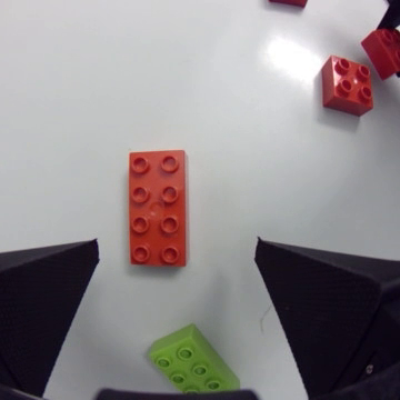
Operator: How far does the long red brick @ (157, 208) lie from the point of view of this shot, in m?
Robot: About 0.133 metres.
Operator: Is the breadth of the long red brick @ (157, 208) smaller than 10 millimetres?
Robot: no
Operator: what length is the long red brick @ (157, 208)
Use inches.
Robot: Around 2.4 inches long.
